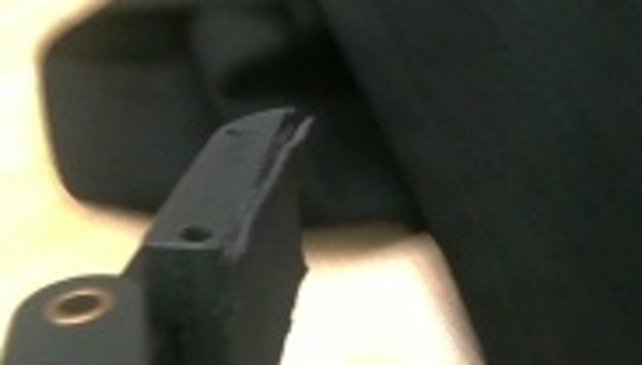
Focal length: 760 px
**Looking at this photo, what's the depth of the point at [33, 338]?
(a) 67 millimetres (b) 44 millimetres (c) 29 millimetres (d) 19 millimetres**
a

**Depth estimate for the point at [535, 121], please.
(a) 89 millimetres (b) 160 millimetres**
b

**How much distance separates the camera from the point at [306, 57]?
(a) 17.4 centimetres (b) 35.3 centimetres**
a

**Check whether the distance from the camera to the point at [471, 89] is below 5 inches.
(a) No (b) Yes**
a

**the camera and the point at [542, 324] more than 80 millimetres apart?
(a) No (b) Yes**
b

